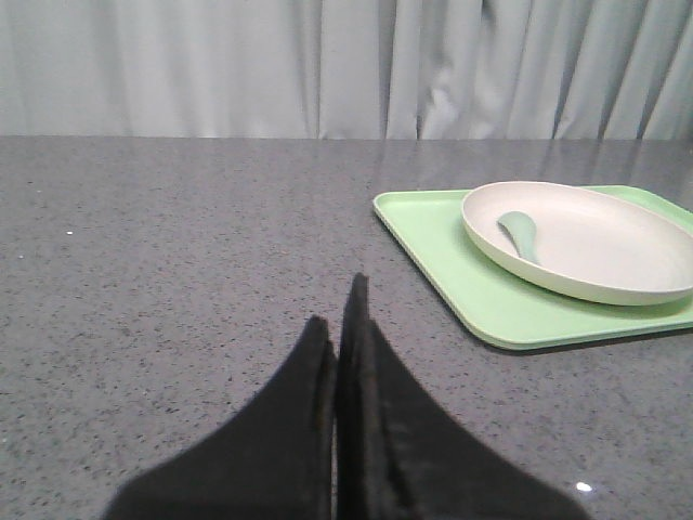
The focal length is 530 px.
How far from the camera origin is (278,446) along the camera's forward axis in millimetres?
64

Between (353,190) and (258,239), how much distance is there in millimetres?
171

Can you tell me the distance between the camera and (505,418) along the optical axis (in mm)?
321

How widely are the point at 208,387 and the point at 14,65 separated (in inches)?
21.46

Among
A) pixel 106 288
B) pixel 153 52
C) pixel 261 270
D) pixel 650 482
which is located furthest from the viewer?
pixel 153 52

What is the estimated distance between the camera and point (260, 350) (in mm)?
357

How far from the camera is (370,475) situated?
0.068 metres

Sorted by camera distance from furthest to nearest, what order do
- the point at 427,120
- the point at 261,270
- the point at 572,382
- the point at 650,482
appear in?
the point at 427,120
the point at 261,270
the point at 572,382
the point at 650,482

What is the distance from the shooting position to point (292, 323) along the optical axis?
0.386 metres

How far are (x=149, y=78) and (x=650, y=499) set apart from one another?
2.247 feet

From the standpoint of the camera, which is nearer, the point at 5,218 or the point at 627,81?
the point at 5,218

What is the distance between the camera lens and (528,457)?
0.974ft

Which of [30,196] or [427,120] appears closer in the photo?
[30,196]

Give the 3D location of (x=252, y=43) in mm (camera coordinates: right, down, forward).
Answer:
(-126, -256, 713)

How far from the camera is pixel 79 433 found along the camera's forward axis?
286 millimetres

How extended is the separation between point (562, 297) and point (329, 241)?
0.692 feet

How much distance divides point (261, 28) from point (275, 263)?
390mm

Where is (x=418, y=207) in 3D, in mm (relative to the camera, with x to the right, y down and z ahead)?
(79, -32, 593)

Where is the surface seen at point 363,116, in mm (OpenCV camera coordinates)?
(24, -180, 800)

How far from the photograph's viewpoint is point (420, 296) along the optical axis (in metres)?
0.433

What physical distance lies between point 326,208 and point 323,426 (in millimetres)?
498

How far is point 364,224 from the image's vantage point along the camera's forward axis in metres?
0.547

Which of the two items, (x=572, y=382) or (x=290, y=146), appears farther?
(x=290, y=146)
